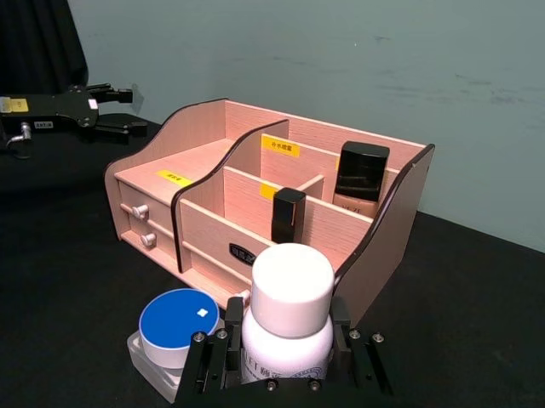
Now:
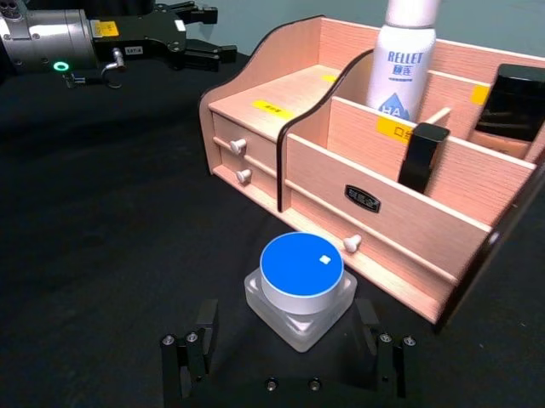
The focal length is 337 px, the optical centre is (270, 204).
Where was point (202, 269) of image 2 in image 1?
[94, 334]
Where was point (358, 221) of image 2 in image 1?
[243, 276]
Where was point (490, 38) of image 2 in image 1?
[366, 119]
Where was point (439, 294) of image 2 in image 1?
hidden
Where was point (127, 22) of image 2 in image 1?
[38, 100]
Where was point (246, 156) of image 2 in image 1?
[149, 221]
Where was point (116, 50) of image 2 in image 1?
[24, 124]
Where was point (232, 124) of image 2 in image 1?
[135, 192]
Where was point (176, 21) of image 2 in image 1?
[90, 100]
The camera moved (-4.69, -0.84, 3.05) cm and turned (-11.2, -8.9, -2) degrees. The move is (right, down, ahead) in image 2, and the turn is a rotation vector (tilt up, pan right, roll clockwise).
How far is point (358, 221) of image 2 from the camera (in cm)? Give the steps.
In image 1: (243, 276)
Lens distortion: small
Without the rotation = (243, 276) rotated by (11.2, 8.9, 2) degrees = (294, 209)
Shift in x = 294 - 358 = -64 px
Pixels from centre = 294 - 270 = 24 px
Depth = (focal length · move right - pixels from centre · move ahead) / shift = (337 · (-4.69) - 24 · 3.05) / (-64) = (-1580.53 - 73.2) / (-64) = -1653.73 / (-64) = 25.8 cm
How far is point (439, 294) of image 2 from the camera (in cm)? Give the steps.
In image 1: hidden, so can't triangulate
Depth ≈ 24.0 cm
